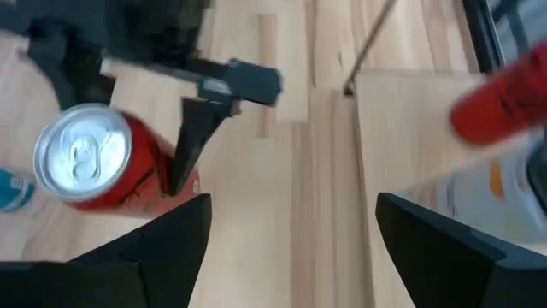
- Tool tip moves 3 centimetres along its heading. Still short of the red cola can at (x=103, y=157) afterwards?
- Yes.
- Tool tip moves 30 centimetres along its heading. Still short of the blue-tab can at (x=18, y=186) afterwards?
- No.
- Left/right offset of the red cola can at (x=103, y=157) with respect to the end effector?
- Left by 10.2 centimetres.
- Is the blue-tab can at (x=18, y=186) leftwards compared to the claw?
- Yes.
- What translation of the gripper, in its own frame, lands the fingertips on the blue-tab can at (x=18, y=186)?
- Left by 28.7 centimetres, down by 8.2 centimetres, forward by 17.4 centimetres.
